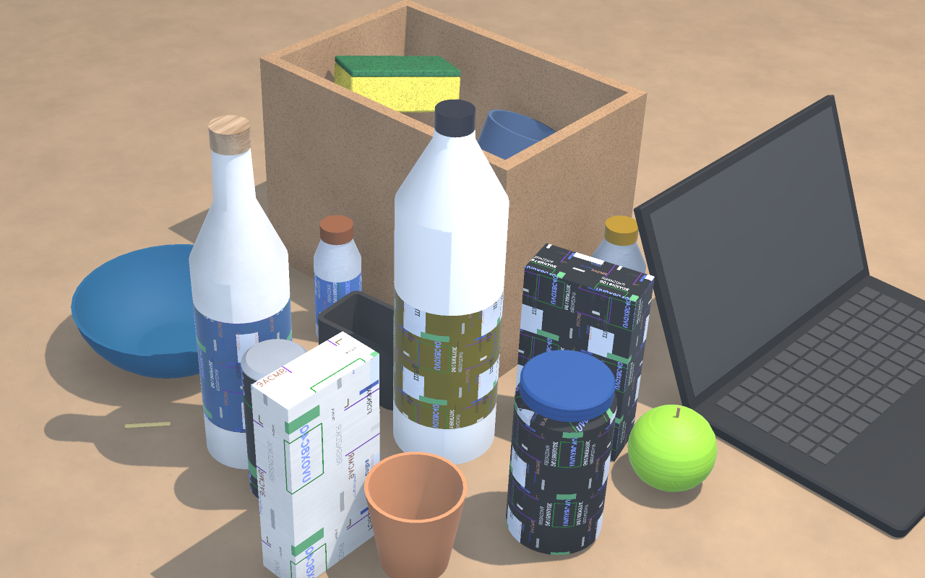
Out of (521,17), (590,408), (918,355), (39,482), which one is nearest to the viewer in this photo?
(590,408)

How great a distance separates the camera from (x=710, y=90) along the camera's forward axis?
1.730 metres

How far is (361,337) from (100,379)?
0.799ft

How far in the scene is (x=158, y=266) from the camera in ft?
4.218

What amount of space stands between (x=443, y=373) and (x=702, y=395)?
0.841 feet

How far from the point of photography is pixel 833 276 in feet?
4.348

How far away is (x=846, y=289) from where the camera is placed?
4.405 ft

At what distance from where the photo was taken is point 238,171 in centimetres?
98.5

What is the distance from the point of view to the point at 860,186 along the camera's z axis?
1.542 m

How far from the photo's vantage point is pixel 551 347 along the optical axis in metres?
1.111

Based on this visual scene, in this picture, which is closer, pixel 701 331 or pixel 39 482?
pixel 39 482

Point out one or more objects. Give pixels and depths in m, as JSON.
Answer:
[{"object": "bottle", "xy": [234, 287], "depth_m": 1.014}]

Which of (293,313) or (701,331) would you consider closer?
(701,331)

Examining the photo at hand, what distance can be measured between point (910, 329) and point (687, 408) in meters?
0.313

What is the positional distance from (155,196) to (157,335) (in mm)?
260

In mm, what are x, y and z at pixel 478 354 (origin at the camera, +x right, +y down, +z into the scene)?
(13, 52, 1073)

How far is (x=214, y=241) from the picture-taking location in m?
1.008

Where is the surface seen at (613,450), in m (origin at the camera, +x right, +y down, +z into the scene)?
(0.127, 0.136, 1.135)
